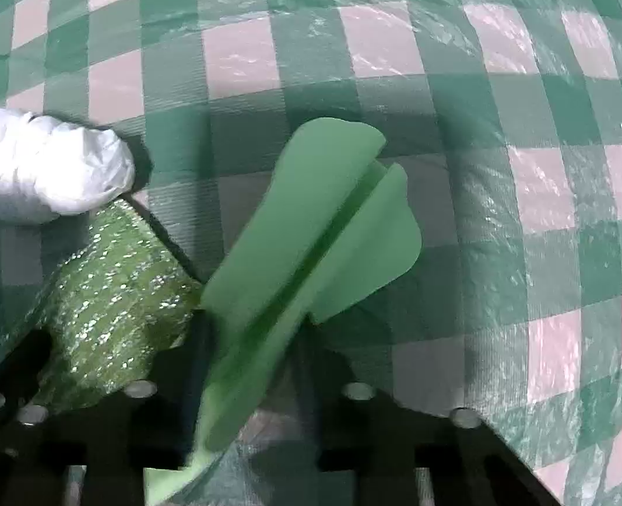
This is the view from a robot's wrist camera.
The picture puts the surface at <382, 15> at a depth of 13 cm.
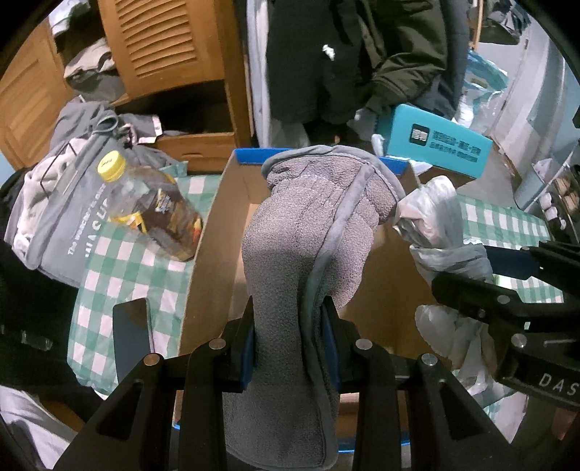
The picture puts the surface at <168, 197> at a depth of 22 cm.
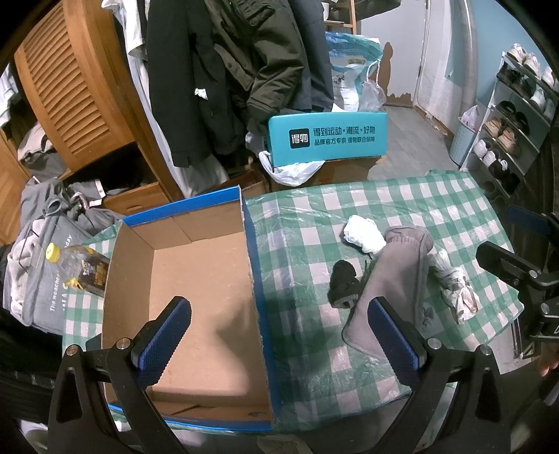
The picture puts the surface at <314, 370> at a depth of 25 cm.
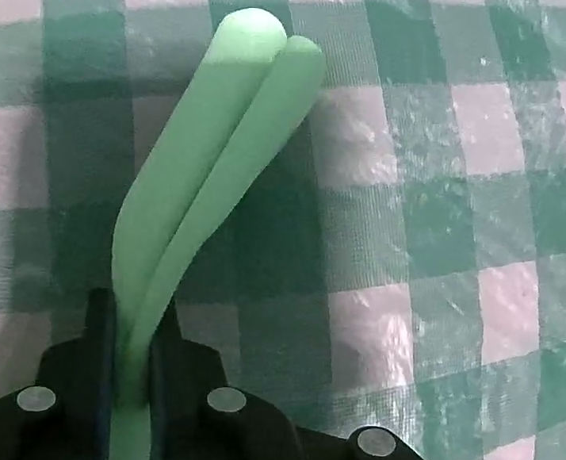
The picture puts the surface at <370, 316> at a depth of 16 cm.
